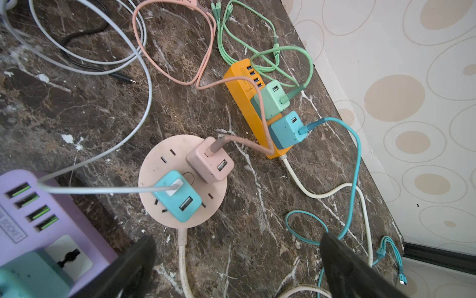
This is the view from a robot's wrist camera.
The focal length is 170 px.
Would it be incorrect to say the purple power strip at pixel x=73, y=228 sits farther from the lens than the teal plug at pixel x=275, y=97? Yes.
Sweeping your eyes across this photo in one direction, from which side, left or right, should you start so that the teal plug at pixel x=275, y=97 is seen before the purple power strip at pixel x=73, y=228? Right.
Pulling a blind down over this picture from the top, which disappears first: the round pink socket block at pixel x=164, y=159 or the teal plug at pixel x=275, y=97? The teal plug.
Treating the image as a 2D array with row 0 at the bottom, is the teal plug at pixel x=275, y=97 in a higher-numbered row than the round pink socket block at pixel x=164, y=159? Yes.
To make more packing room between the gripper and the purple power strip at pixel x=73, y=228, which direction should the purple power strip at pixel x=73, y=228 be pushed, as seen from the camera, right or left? Left.
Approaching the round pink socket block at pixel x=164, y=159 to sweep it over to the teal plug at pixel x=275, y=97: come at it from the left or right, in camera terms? Left.
